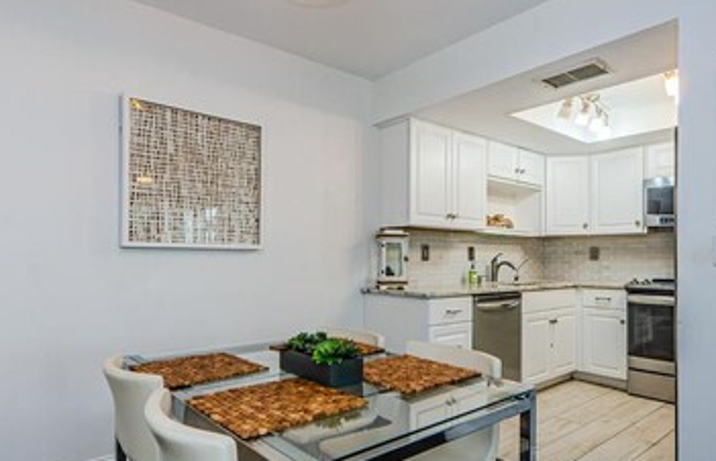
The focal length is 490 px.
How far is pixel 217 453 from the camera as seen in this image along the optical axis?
103cm

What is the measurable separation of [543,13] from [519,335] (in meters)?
2.42

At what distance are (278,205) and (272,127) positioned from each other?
0.53m

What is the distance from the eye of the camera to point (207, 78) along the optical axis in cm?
303

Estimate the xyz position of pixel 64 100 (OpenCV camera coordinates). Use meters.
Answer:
(-1.51, -0.66, 2.55)

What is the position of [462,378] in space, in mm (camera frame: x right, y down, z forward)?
(376, 535, 1737)

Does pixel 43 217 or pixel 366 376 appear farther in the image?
pixel 43 217

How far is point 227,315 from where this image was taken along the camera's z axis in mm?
3069

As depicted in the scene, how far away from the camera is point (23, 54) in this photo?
2449 millimetres

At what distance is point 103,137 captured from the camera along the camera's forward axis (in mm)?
2653

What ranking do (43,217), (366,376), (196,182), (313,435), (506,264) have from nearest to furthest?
1. (313,435)
2. (366,376)
3. (43,217)
4. (196,182)
5. (506,264)

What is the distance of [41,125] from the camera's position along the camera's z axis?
2.48m

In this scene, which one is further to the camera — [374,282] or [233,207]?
[374,282]

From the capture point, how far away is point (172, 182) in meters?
2.84

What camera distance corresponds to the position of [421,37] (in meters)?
3.15

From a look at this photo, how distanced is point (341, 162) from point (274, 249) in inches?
35.2

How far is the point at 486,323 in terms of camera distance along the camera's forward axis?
368cm

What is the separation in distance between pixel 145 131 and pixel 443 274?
110 inches

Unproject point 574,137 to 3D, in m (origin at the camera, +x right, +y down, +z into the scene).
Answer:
(2.02, -0.86, 4.50)

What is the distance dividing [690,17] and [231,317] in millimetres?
2874

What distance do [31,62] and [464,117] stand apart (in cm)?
275

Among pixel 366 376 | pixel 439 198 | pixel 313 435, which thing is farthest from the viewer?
pixel 439 198
